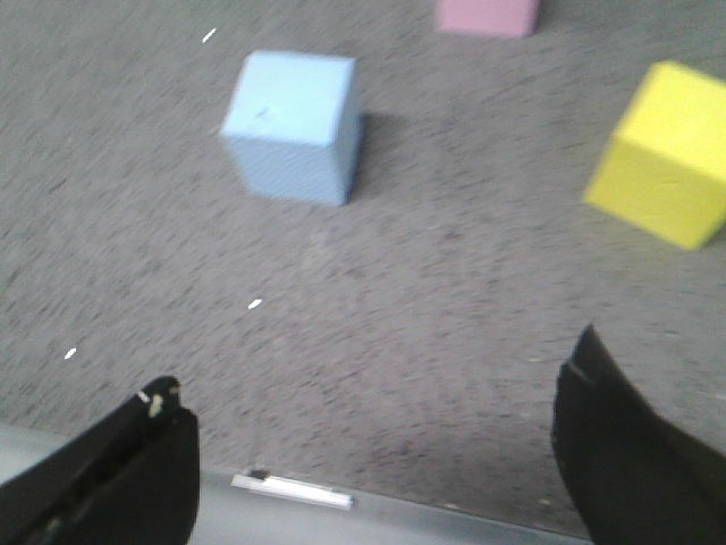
Give me the in-plane correction for aiming the gripper at the yellow cube. Report lengths in inches. Format: JSON Use signs: + is left and up. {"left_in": -5.7, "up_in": 0.4}
In this picture, how far from the camera is the yellow cube (inches)? Format: JSON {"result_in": 11.1}
